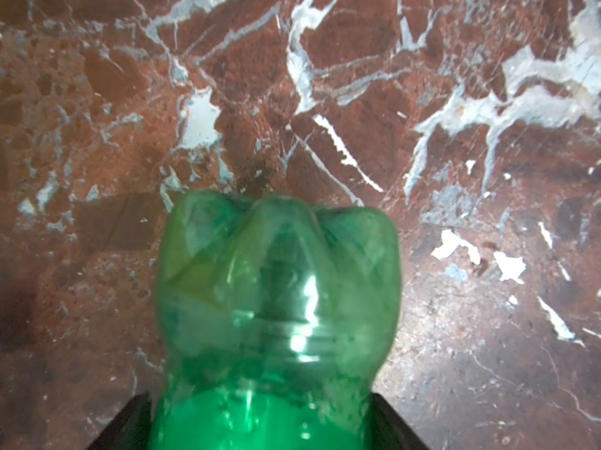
Query: What's the distance to point (96, 7) from the camera position? No need to be exact.
Result: It's roughly 107 mm from the lens.
Query: What's the depth of point (119, 406) in this frame? No need to be exact.
Result: I'd say 114 mm.
Query: Give the depth of point (39, 439) relative to the camera. No need to be exact.
Result: About 111 mm.
Query: Measure point (39, 439) to point (164, 182), straight line. No need to be exact.
Result: It comes to 106 mm.
Query: depth from camera for point (325, 28)
No need to be exact.
Result: Roughly 118 mm.
Query: Please tell me the depth of point (87, 333) as seen from the camera. No need to be exact.
Result: Around 112 mm.
Query: If I'm looking through this camera, how far away is point (164, 182)? No need to be exact.
Result: Point (164, 182) sits about 113 mm away.
